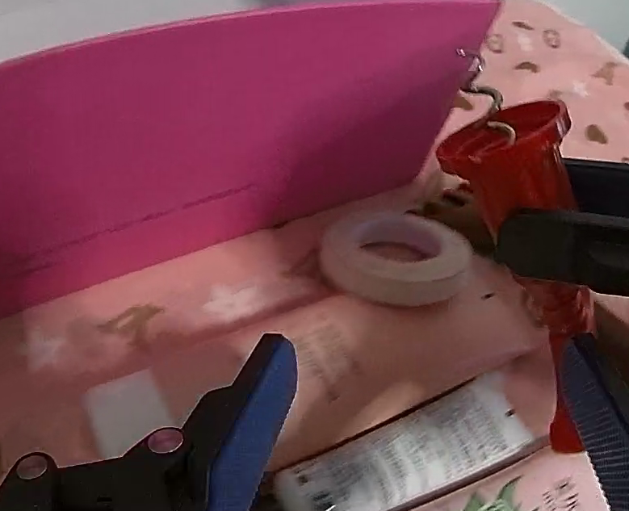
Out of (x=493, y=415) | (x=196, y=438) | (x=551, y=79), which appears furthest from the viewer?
(x=551, y=79)

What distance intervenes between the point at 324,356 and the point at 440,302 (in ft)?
0.171

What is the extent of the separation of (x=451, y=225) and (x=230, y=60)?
128mm

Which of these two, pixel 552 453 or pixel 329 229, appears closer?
pixel 552 453

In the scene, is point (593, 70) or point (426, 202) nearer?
point (426, 202)

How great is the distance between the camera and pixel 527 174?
0.344ft

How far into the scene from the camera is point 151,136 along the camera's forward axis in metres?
0.138

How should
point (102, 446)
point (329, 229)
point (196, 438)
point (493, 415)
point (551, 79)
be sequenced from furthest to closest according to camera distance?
1. point (551, 79)
2. point (329, 229)
3. point (493, 415)
4. point (102, 446)
5. point (196, 438)

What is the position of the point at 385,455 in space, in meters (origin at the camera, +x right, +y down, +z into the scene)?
(0.019, 0.062, 0.143)

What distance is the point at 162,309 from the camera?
18.3cm

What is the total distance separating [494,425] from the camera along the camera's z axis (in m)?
0.155

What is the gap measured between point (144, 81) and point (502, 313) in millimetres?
150

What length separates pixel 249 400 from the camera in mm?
94

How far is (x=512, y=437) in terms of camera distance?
15.3 centimetres

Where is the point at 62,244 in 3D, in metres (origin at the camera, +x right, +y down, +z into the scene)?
(-0.087, -0.002, 0.155)

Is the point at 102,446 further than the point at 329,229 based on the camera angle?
No

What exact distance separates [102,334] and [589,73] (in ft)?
1.248

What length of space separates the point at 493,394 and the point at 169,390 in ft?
0.351

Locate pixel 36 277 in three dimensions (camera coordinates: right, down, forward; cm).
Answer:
(-10.2, 1.0, 16.1)

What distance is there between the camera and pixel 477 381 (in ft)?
0.538

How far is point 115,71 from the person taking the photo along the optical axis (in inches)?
4.50

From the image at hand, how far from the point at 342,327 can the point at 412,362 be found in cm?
2.6

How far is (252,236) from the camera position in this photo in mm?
208
